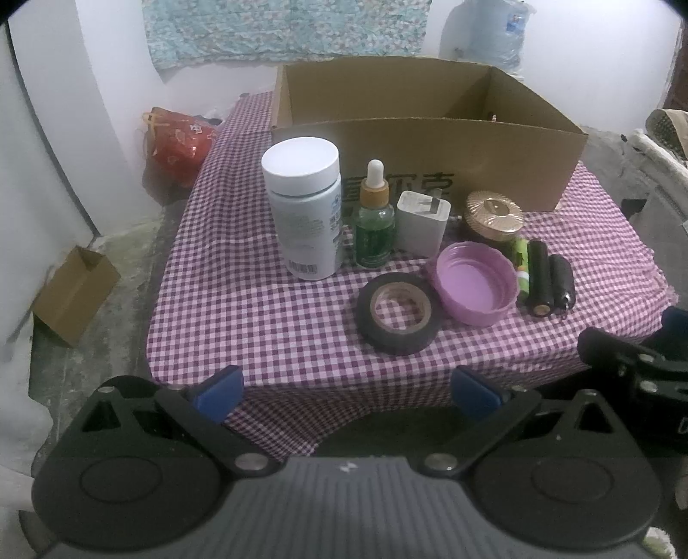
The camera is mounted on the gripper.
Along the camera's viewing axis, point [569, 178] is 11.2 inches out.
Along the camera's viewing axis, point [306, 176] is 7.4 inches out.
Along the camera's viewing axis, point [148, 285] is 34.7 inches out.
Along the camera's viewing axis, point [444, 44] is 47.8 inches out.
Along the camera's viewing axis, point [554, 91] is 56.2 inches out.
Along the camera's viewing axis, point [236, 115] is 19.5 inches out.
